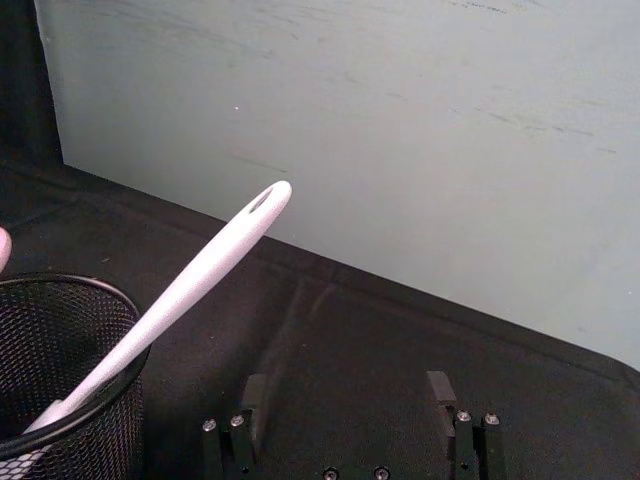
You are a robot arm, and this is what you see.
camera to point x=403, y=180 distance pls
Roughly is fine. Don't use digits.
Six hundred seventy-four millimetres
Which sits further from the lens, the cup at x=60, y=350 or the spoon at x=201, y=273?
The cup
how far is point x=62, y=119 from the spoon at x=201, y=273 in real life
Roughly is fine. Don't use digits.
Nine hundred ten millimetres
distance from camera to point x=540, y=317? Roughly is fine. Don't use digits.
Seven hundred eighteen millimetres
